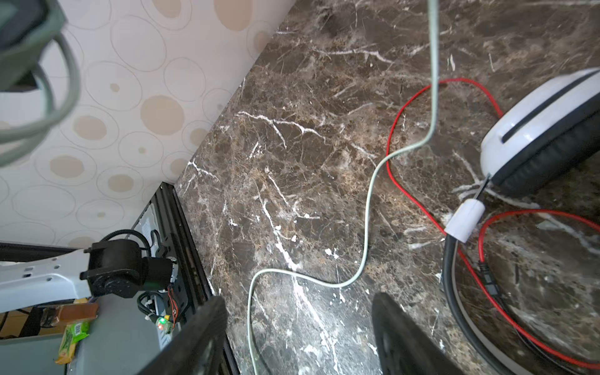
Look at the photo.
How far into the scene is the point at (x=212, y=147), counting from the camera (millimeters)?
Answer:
The depth is 572 millimeters.
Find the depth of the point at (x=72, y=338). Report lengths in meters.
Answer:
That's 0.614 meters.
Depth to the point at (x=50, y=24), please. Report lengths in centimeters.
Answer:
Estimated at 15.0 centimeters.
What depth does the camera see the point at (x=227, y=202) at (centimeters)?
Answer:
Around 46.0 centimeters.
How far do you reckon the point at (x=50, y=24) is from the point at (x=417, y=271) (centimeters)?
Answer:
The distance is about 37.5 centimeters.
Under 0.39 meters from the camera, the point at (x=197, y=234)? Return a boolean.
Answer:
false
